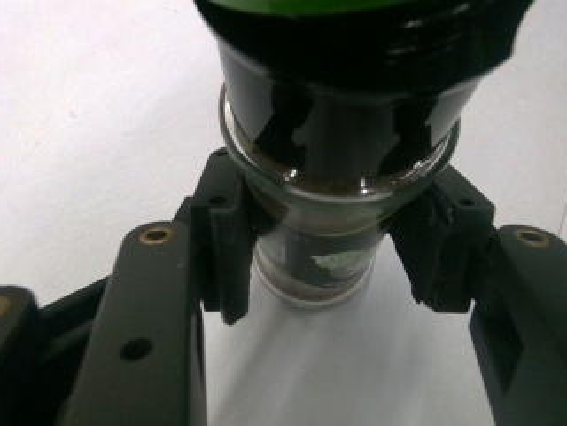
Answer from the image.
Prompt: How far from the camera would you say the surface at (537, 25) is?
Response: Approximately 190 mm.

Prompt: How far from the camera would you say the surface at (172, 352) is?
Response: Approximately 41 mm.

Prompt: How far from the camera would you say the surface at (50, 135) is?
Response: Approximately 161 mm.

Prompt: How far from the camera would you say the surface at (66, 343) is?
Response: Approximately 54 mm.

Prompt: How far from the camera would you say the surface at (213, 50) is?
Response: Approximately 183 mm.

Prompt: How far from the camera would you say the surface at (7, 87) is?
Response: Approximately 172 mm.

Prompt: Guess how far the surface at (238, 327) is from the lens.
Response: Approximately 125 mm.

Prompt: What's the distance between the surface at (172, 352) and the surface at (50, 135)?
Response: Approximately 153 mm.

